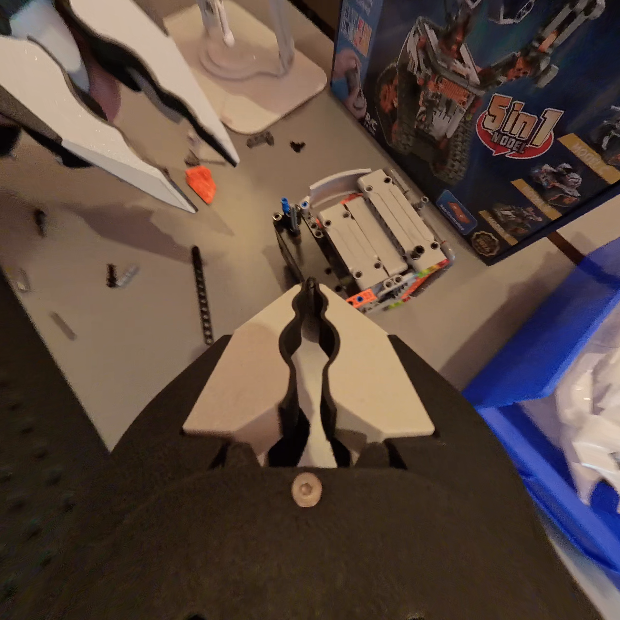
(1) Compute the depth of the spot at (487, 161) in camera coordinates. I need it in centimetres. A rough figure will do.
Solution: Relative to the camera, the spot at (487, 161) sits at a depth of 24 centimeters.
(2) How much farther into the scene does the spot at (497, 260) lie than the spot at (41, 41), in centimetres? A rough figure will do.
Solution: Measured from the camera, the spot at (497, 260) sits behind the spot at (41, 41) by 15 centimeters.
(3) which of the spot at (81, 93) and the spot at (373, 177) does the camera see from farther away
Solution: Looking at the spot at (81, 93) and the spot at (373, 177), the one further back is the spot at (373, 177).
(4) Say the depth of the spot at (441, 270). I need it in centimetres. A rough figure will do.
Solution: As far as I can tell, the spot at (441, 270) is 20 centimeters from the camera.
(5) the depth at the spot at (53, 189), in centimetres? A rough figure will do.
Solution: Looking through the camera, the spot at (53, 189) is about 27 centimeters away.
